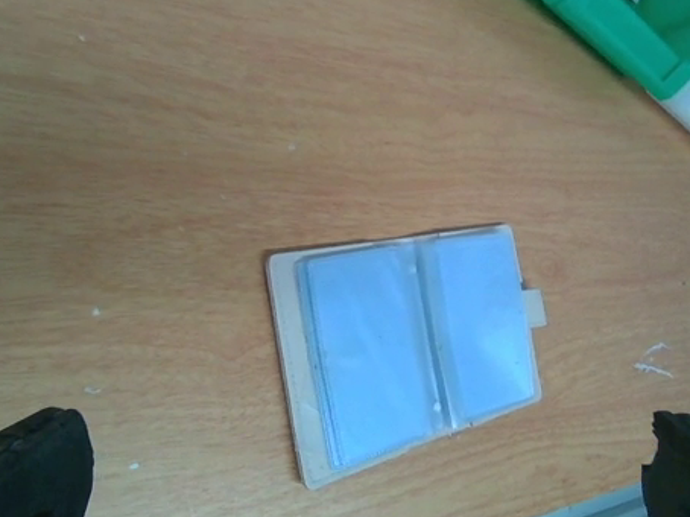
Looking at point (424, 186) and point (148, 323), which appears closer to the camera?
point (148, 323)

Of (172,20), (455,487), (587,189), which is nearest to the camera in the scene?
(172,20)

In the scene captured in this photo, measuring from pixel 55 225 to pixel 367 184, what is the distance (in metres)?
0.145

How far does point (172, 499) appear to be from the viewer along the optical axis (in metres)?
0.239

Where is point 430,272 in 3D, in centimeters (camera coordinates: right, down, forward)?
(4.5, 0.7, 30.8)

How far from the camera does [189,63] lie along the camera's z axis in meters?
0.262

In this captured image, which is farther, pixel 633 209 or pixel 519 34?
pixel 633 209

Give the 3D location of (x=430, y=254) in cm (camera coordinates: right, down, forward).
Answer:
(4.5, -0.2, 31.1)

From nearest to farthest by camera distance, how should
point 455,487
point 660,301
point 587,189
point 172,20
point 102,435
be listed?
point 102,435 → point 172,20 → point 455,487 → point 587,189 → point 660,301

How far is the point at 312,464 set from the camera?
0.871 feet

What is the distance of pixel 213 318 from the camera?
0.255 meters

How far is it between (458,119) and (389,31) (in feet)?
0.208

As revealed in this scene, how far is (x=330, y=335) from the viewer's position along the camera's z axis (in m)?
0.276

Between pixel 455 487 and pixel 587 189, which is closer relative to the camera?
pixel 455 487

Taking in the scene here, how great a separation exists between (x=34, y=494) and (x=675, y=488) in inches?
3.51

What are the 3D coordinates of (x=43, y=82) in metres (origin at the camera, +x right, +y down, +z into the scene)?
(-0.117, -0.068, 0.231)

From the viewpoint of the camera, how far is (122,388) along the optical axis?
23.4cm

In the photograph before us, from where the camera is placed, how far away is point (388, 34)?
322 millimetres

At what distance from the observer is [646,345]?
0.410m

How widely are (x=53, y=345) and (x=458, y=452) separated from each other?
0.665 feet

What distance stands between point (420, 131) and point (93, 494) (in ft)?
0.756

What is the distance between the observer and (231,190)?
10.45 inches

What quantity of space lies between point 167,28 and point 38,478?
22.2 centimetres
